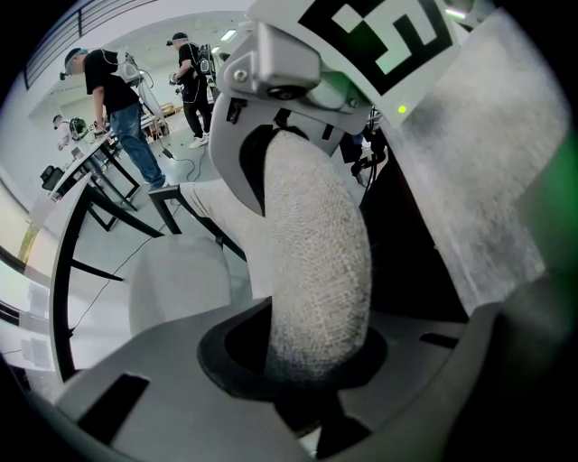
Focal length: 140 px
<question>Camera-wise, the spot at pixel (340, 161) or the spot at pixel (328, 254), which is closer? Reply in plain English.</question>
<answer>Between the spot at pixel (340, 161) and the spot at pixel (328, 254), the one more in the foreground is the spot at pixel (328, 254).</answer>
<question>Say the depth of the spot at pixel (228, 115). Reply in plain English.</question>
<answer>Relative to the camera, the spot at pixel (228, 115) sits at a depth of 6.2 centimetres.</answer>
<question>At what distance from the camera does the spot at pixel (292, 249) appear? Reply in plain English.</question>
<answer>The scene depth at the spot at pixel (292, 249) is 7.1 centimetres.</answer>
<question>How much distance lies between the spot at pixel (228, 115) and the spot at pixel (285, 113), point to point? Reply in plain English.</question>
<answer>As the crow flies, the spot at pixel (228, 115) to the spot at pixel (285, 113) is 3.5 centimetres.</answer>
